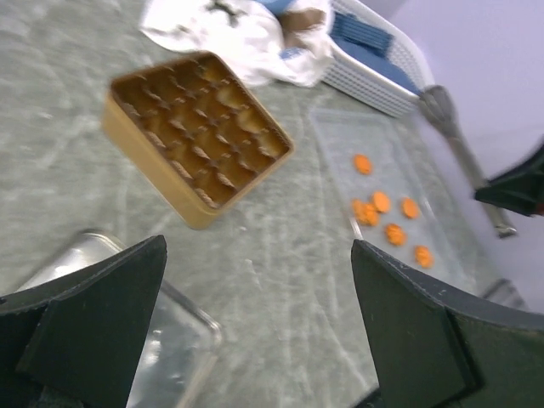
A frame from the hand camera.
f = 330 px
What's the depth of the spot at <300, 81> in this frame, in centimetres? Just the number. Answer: 61.6
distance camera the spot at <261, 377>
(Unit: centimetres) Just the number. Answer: 36.5
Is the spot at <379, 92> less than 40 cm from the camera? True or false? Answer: False
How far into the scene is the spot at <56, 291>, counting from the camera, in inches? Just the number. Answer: 3.3
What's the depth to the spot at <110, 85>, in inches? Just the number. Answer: 13.3
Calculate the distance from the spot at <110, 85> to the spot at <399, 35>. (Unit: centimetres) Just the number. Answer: 73.5
